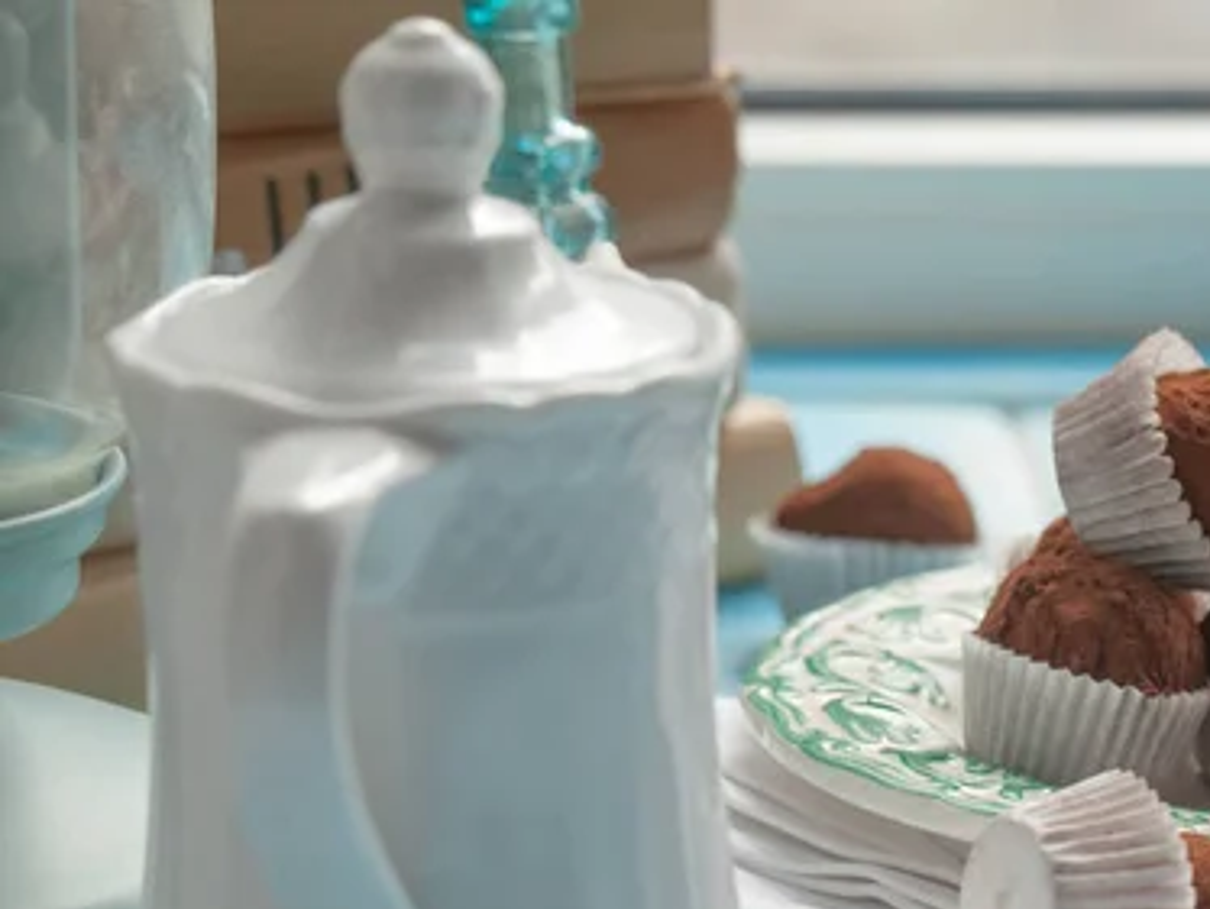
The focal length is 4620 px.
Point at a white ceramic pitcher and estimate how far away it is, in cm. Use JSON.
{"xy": [438, 739], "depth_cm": 64.0}
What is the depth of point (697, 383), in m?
0.642
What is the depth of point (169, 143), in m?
0.771
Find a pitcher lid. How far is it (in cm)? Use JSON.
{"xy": [422, 266], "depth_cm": 64.0}
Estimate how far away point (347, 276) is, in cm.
64.2
